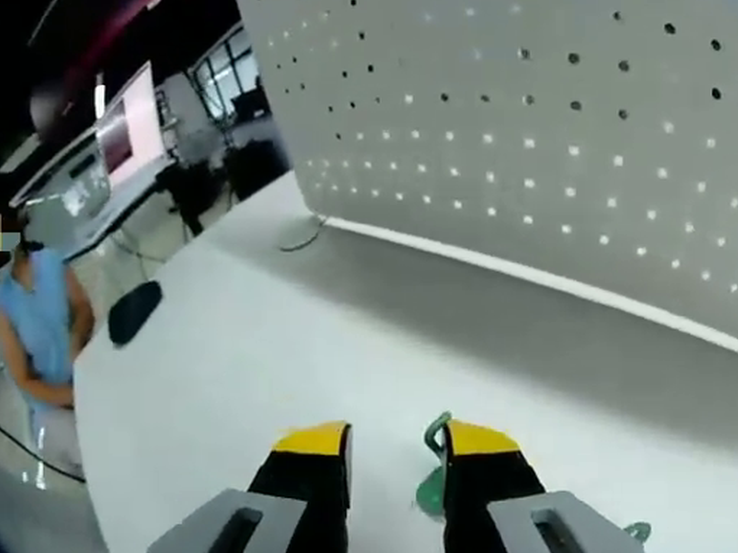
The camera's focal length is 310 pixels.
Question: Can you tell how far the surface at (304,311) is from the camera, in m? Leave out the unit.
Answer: 0.238

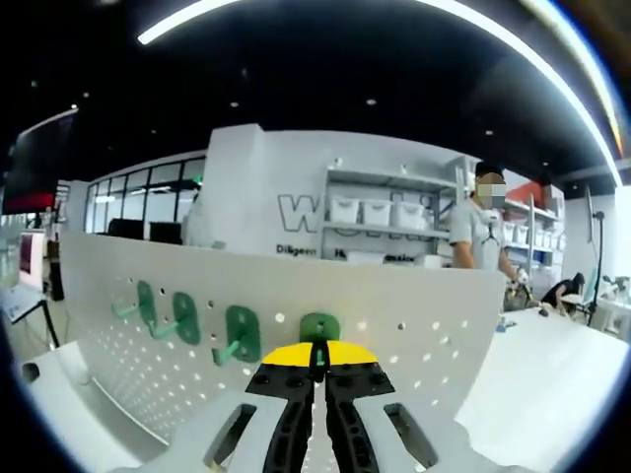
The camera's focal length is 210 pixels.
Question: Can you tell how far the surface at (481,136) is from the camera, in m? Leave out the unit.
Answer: 1.953

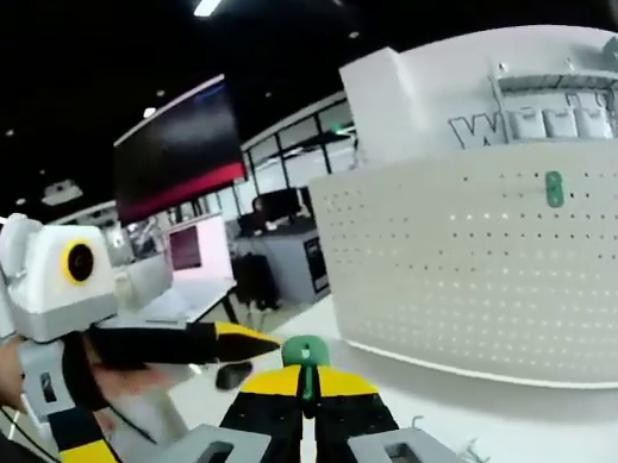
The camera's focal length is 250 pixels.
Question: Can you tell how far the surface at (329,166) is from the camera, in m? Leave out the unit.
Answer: 4.130

